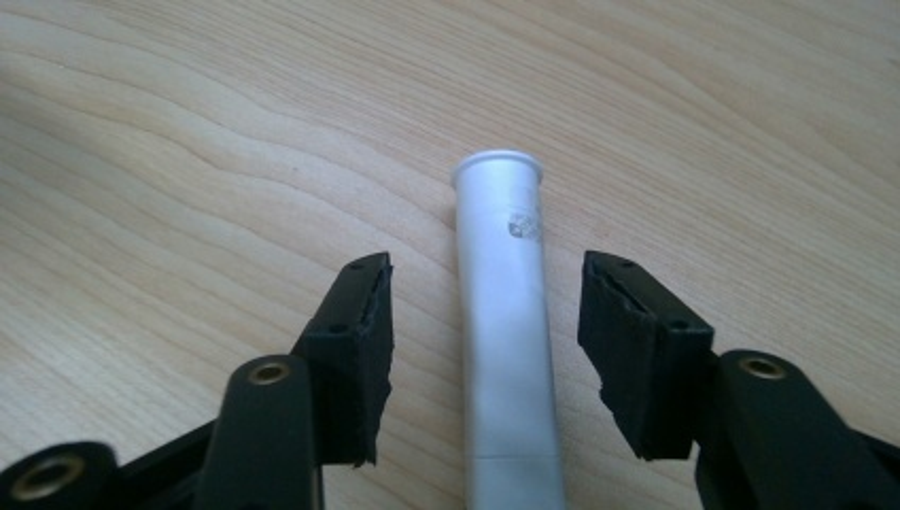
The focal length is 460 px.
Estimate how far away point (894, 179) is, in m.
0.172
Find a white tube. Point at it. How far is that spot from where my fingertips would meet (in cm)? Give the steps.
Where the fingertips would meet: at (485, 281), depth ≈ 11.2 cm
White tube: at (506, 330), depth ≈ 11.2 cm
Forward = object depth - fingertip depth = 11.2 - 11.2 = 0.0 cm
Right of the fingertips ≈ 0.5 cm
Down from the fingertips ≈ 1.2 cm
Total distance = sqrt(forward^2 + right^2 + down^2) = sqrt(0.0^2 + 0.5^2 + 1.2^2) = 1.3 cm
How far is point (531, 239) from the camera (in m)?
0.121
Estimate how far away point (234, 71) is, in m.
0.165
